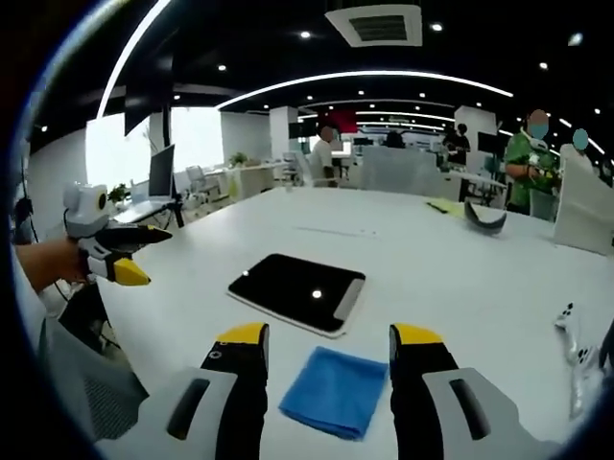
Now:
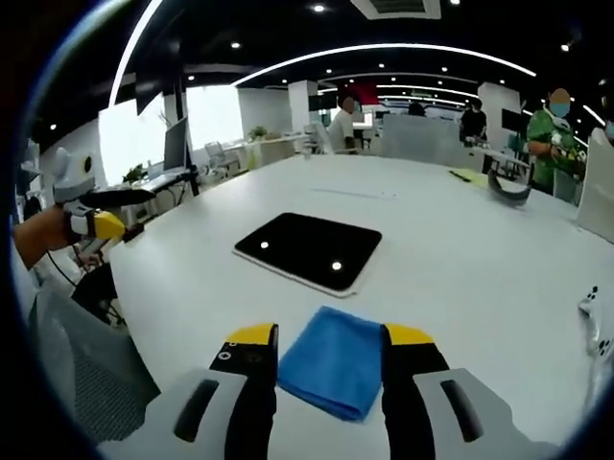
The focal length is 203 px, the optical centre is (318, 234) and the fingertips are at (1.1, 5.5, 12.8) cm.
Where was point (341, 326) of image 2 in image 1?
[336, 365]
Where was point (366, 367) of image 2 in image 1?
[362, 396]
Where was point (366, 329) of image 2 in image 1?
[359, 365]
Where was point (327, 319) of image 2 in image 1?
[323, 359]
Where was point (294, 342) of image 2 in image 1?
[295, 379]
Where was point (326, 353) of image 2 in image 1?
[325, 388]
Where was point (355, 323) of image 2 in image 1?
[349, 361]
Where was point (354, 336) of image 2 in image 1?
[349, 373]
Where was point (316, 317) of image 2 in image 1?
[312, 357]
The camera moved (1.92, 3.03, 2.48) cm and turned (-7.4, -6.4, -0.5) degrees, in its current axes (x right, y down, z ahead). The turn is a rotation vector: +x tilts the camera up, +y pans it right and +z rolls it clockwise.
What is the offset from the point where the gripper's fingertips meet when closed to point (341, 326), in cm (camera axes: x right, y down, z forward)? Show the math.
In image 1: (336, 365)
Lens distortion: too large to triangulate
Depth ≈ 19.0 cm
Right of the camera ≈ 2.3 cm
Down from the camera ≈ 9.3 cm
From the fingertips = (right, down, depth) - fingertips = (2.3, 9.3, 19.0) - (1.1, 5.5, 12.8) = (1.2, 3.8, 6.2) cm
Would closing now pinch that exact spot? no
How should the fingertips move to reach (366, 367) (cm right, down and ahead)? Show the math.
In image 1: (362, 396)
Lens distortion: too large to triangulate
Depth ≈ 14.7 cm
Right of the camera ≈ 4.3 cm
Down from the camera ≈ 11.7 cm
From the fingertips = (right, down, depth) - fingertips = (4.3, 11.7, 14.7) - (1.1, 5.5, 12.8) = (3.2, 6.2, 1.9) cm
Would closing now pinch that exact spot? no
